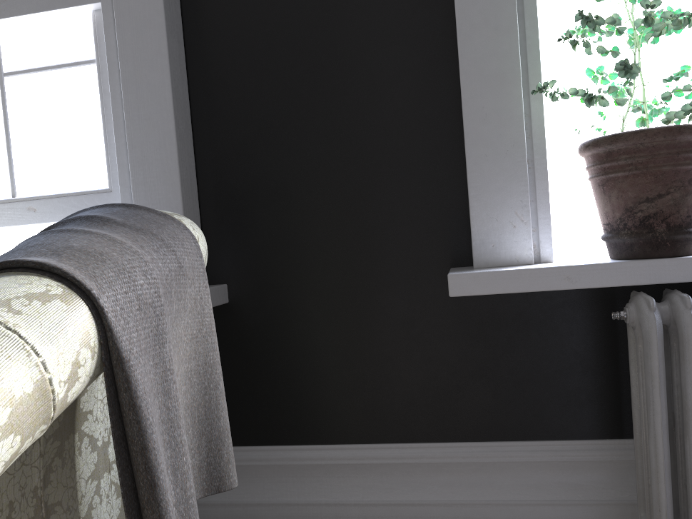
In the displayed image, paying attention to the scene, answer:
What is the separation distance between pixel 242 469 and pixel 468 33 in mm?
1631

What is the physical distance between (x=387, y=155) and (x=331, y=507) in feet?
3.99

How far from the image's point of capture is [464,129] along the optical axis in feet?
6.32

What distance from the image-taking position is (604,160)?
5.72 ft

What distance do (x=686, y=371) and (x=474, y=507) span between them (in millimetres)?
835

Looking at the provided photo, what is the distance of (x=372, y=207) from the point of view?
2.13 meters

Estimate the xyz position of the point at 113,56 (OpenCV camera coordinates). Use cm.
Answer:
(-79, -69, 216)

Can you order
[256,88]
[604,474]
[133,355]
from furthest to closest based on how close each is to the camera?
[256,88] > [604,474] > [133,355]

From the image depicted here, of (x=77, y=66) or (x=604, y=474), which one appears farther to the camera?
(x=77, y=66)

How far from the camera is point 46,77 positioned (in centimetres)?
230

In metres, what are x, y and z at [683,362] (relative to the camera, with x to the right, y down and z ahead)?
(0.87, 0.27, 1.62)

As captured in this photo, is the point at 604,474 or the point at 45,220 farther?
the point at 45,220

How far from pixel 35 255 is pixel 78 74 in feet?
5.23

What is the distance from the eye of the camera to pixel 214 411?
1193mm

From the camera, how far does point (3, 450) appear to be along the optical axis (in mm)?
676

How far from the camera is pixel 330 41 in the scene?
213 centimetres

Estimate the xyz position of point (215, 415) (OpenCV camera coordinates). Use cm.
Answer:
(-25, 30, 119)

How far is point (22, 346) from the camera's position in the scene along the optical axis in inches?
28.7

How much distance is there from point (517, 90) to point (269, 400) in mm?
1313

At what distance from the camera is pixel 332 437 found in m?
2.19

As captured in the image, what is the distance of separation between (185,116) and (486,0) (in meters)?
1.05

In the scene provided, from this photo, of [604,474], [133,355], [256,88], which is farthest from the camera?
[256,88]

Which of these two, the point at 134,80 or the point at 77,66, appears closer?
the point at 134,80
